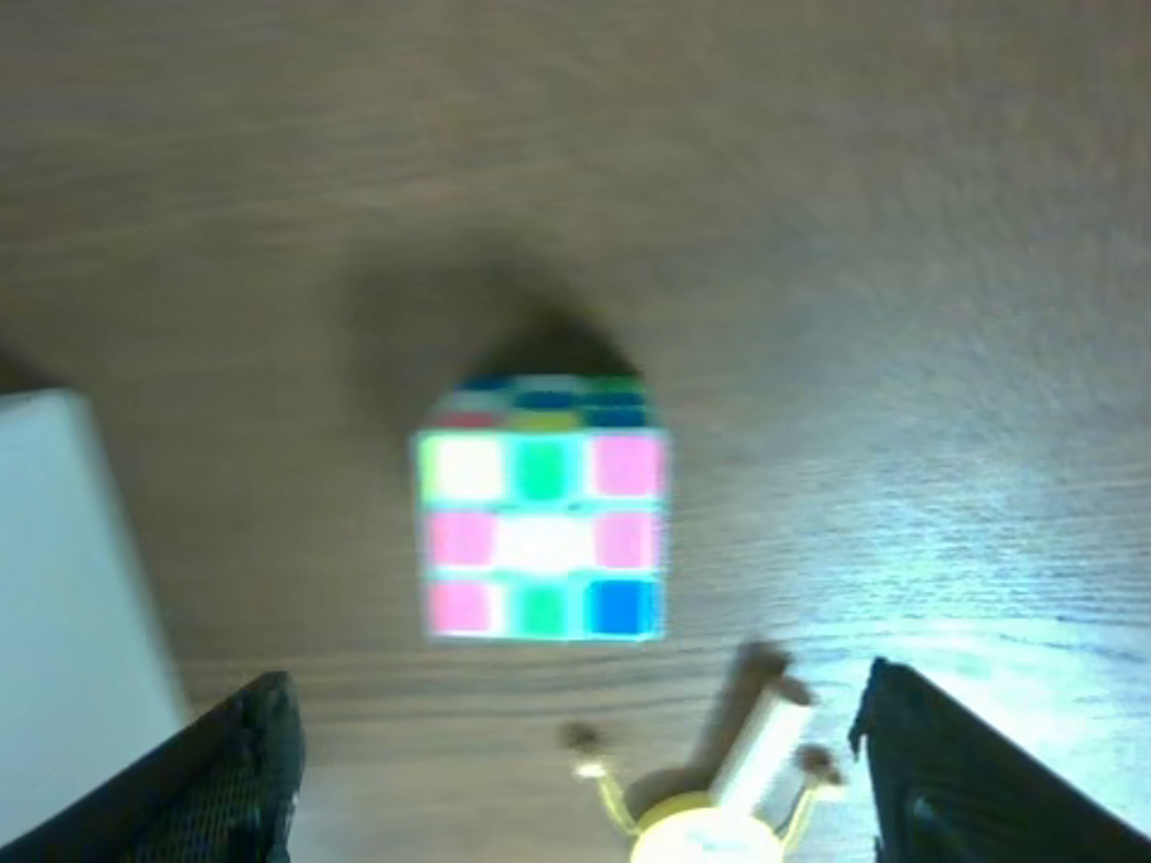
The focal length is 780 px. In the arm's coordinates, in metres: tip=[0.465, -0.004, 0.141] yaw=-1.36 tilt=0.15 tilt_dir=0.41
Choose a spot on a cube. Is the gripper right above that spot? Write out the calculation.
Cube: pixel (538, 444)
Going straight down, the gripper lands at: (574, 468)
Offset right in the image ≈ -0.008 m
Offset up in the image ≈ 0.006 m
Image right, in the arm's axes = (cos(yaw), sin(yaw)) = (cos(-1.36), sin(-1.36)) = (0.209, -0.978)
Image up, in the arm's axes = (-sin(yaw), cos(yaw)) = (0.978, 0.209)
Move = offset right × image right + offset up × image up = -0.008 × (0.209, -0.978) + 0.006 × (0.978, 0.209) = (0.004, 0.009) m
New position = tip + move = (0.465, -0.004) + (0.004, 0.009) = (0.469, 0.005) m
Distance to move = √(0.004² + 0.009²) = 0.010 m
Lined up (within 0.02 m)? 0.010 < 0.02, so yes
